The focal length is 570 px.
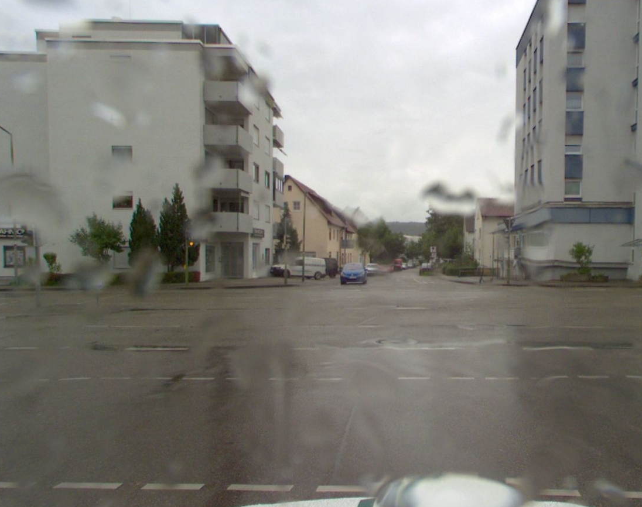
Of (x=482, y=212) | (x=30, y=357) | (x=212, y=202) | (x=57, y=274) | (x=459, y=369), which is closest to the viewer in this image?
(x=459, y=369)

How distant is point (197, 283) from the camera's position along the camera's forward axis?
1347 inches

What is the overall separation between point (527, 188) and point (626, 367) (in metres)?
36.3

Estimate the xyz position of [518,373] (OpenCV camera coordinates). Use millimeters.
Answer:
(3261, 1937, 8874)

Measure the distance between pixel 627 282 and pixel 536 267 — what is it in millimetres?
10697

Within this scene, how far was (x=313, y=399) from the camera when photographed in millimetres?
7523

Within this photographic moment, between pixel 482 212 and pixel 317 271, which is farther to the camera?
pixel 482 212

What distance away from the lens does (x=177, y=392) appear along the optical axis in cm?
851

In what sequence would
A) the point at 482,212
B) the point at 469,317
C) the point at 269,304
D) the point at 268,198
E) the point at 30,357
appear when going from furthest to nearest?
the point at 482,212
the point at 268,198
the point at 269,304
the point at 469,317
the point at 30,357

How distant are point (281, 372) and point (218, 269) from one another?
104 ft

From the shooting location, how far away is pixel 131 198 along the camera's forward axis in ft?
123

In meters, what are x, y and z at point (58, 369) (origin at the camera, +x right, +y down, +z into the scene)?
(-4.72, 2.14, 11.09)

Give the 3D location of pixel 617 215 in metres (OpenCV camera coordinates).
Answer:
(19.17, -2.43, 34.47)

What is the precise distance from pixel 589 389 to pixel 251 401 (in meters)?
4.62

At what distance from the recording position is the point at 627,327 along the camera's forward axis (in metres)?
14.2

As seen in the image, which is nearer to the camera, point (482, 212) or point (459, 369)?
point (459, 369)

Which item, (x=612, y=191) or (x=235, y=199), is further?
(x=235, y=199)

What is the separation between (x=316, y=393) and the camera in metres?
7.92

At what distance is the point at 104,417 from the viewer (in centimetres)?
704

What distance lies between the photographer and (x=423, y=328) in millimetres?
15161

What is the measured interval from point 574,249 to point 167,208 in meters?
24.1

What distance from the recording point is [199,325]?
16.9 meters

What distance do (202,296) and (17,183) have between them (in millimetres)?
21386
